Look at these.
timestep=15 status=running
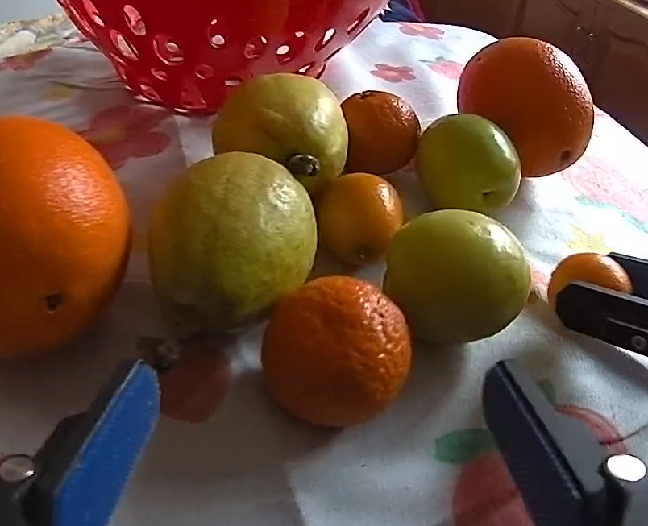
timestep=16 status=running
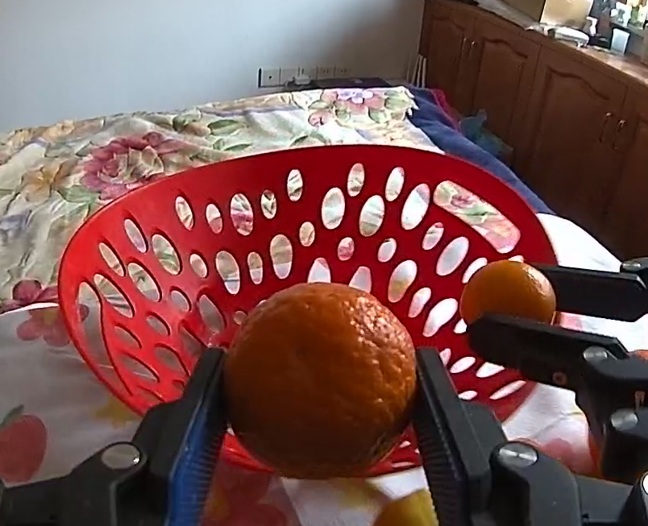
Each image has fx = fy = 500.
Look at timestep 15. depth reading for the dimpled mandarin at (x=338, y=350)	5.1 in
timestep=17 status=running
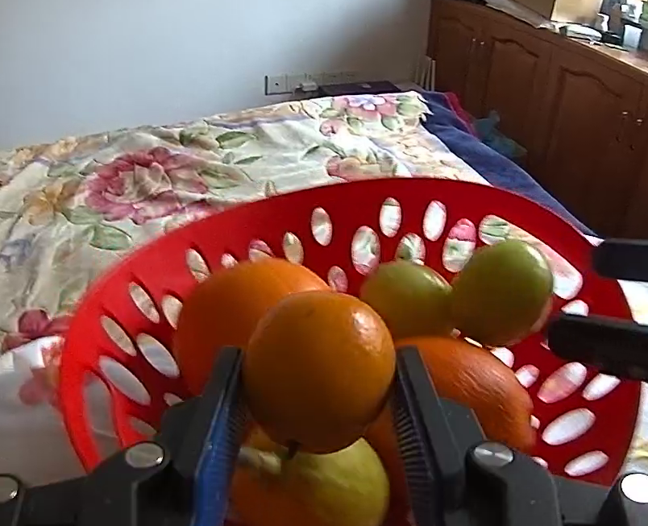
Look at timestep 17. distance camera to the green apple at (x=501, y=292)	8.7 in
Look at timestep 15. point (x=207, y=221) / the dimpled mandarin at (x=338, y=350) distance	2.1 in
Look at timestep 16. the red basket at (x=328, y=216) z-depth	13.4 in
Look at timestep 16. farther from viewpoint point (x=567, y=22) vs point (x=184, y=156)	point (x=567, y=22)
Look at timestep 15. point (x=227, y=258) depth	5.6 in
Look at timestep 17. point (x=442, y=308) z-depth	9.5 in
